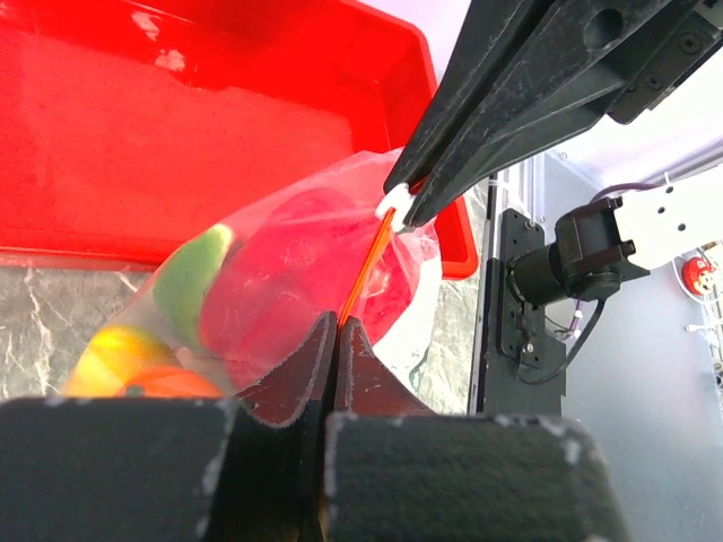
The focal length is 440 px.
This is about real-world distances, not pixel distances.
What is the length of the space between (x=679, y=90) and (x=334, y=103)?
48.7cm

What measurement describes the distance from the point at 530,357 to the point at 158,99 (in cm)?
45.4

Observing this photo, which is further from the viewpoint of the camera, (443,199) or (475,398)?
(475,398)

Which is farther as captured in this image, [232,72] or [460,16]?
[460,16]

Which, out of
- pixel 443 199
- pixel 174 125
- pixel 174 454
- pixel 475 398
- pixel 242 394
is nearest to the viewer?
pixel 174 454

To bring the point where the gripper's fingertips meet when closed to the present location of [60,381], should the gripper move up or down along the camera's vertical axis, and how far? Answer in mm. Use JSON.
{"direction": "down", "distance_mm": 51}

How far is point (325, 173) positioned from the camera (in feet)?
0.604

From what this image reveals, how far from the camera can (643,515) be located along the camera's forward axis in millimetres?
518

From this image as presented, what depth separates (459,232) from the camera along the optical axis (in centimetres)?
40.7

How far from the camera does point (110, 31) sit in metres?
0.373

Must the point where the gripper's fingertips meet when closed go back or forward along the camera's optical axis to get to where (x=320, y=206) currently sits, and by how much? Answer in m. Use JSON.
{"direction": "forward", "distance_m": 0.024}

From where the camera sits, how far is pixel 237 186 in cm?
38.7

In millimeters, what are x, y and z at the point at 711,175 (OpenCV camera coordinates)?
(286, -80, 356)

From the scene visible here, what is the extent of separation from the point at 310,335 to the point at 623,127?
72.1 centimetres

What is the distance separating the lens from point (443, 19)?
56.5 cm

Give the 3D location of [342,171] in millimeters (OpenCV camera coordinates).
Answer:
(-7, -42, 182)

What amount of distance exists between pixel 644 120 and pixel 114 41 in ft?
2.264

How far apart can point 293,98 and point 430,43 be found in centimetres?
25.5

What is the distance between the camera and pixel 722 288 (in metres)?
0.800

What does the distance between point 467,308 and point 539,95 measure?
0.389 metres

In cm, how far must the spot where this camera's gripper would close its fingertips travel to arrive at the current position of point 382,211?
4.1

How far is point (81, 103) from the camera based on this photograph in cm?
34.2

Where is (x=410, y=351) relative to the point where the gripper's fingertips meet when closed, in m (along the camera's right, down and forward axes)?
(0.026, 0.013, 0.024)

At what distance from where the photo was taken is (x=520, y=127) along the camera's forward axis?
129 mm

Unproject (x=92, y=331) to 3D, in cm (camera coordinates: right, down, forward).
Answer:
(-18.3, 3.9, 29.9)

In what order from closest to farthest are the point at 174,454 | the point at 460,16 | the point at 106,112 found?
the point at 174,454 < the point at 106,112 < the point at 460,16

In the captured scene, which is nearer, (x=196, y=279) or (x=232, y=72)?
(x=196, y=279)
